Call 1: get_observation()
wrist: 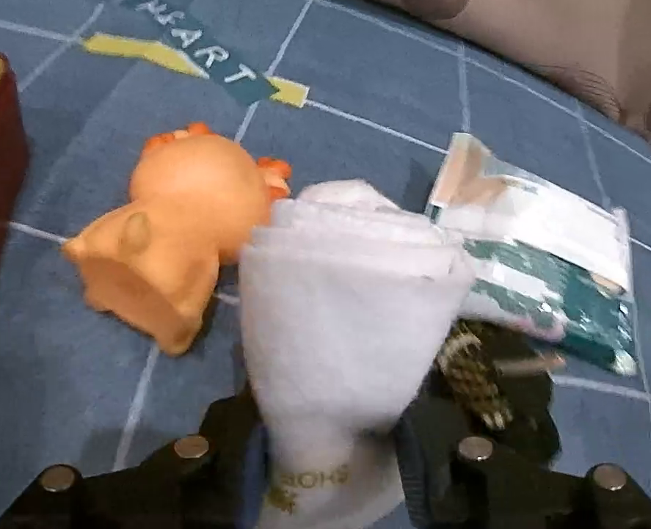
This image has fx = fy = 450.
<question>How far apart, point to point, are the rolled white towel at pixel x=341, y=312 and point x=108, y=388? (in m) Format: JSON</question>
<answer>{"estimate_m": 0.093}</answer>
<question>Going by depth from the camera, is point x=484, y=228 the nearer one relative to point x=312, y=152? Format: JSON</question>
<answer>{"estimate": true}</answer>
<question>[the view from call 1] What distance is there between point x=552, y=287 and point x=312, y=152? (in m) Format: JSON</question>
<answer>{"estimate_m": 0.129}</answer>
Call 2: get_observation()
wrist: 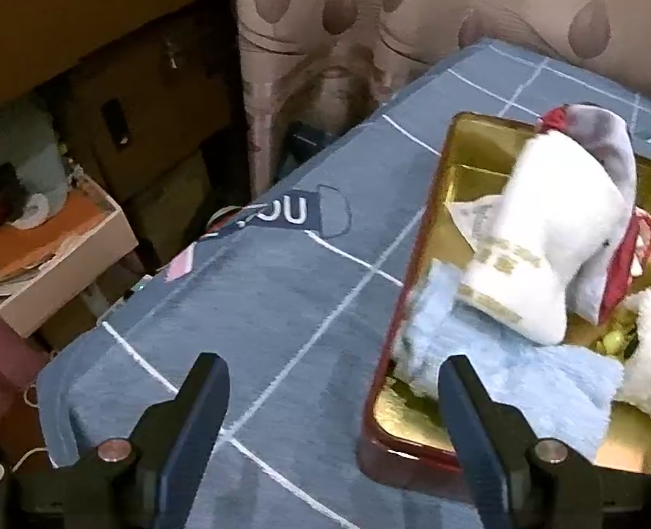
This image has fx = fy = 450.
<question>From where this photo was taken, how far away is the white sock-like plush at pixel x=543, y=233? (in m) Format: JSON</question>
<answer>{"estimate_m": 0.170}</answer>
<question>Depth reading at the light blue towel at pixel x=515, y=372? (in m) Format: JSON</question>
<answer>{"estimate_m": 0.173}</answer>
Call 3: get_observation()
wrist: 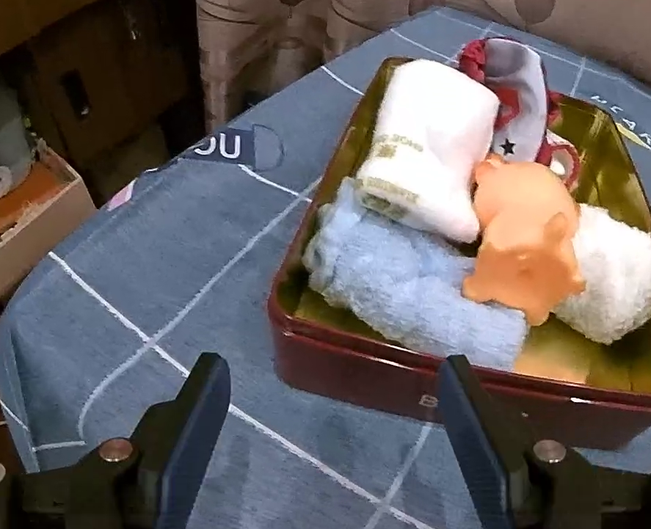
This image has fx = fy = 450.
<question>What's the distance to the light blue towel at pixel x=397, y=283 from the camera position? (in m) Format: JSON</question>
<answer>{"estimate_m": 0.185}</answer>
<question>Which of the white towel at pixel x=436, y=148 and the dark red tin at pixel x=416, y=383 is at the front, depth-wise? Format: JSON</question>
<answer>{"estimate": "dark red tin"}</answer>
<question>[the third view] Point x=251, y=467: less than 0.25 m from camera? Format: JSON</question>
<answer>{"estimate": true}</answer>
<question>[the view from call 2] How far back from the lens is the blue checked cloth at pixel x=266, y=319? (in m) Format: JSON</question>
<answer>{"estimate_m": 0.234}</answer>
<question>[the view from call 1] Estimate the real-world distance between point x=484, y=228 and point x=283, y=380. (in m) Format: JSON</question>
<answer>{"estimate_m": 0.124}</answer>
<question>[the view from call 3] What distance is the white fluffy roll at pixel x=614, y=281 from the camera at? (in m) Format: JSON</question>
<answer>{"estimate_m": 0.183}</answer>
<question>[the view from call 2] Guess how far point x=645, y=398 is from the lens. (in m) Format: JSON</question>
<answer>{"estimate_m": 0.171}</answer>
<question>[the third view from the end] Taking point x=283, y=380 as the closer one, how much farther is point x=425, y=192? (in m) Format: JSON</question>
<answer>{"estimate_m": 0.134}</answer>
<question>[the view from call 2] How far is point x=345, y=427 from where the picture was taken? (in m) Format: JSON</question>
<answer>{"estimate_m": 0.195}</answer>
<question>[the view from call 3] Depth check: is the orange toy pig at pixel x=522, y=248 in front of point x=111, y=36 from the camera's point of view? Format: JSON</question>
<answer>{"estimate": true}</answer>
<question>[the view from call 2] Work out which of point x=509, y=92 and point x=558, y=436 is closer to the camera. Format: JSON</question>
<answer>{"estimate": "point x=558, y=436"}</answer>
